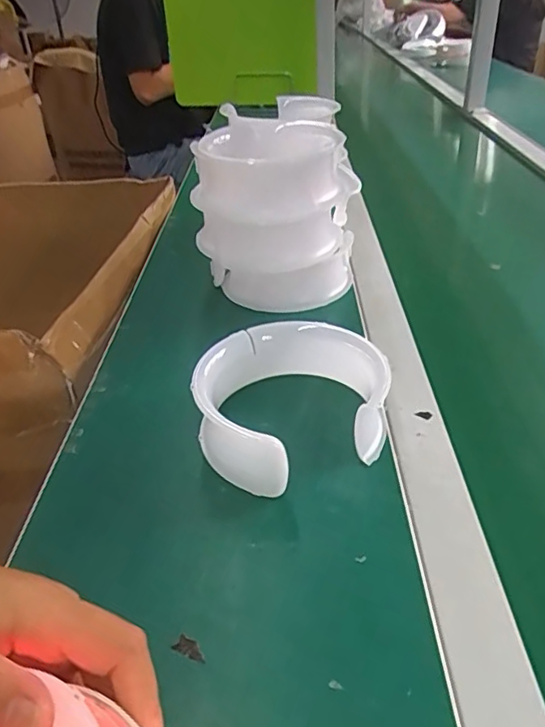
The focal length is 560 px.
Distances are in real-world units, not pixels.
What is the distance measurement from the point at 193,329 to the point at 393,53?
97.30 inches

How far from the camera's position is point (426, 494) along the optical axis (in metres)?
0.373

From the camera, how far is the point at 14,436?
1.852ft

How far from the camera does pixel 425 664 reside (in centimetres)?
28.0

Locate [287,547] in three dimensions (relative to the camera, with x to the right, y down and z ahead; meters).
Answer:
(0.009, 0.113, 0.344)

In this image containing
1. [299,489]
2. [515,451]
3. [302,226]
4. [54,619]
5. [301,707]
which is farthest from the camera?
[302,226]

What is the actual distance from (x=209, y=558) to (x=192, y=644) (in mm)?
56

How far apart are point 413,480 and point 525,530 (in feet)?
0.244

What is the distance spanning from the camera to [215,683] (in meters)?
0.278

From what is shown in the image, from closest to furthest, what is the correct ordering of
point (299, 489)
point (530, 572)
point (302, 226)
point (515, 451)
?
point (530, 572), point (299, 489), point (515, 451), point (302, 226)

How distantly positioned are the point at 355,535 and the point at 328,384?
15.7 cm

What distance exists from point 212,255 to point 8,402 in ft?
0.820

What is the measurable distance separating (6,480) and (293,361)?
1.104 ft

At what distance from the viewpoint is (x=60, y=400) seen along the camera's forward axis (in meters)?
0.547

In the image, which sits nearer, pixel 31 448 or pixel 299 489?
pixel 299 489

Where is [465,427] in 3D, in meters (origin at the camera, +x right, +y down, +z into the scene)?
(0.152, 0.050, 0.442)

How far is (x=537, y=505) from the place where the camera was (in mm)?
368

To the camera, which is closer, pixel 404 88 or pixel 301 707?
pixel 301 707

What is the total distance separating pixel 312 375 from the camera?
18.87 inches

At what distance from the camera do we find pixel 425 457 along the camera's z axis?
400 mm

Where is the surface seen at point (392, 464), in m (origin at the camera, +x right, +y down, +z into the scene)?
(0.085, 0.071, 0.396)

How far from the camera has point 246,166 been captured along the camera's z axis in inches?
19.60
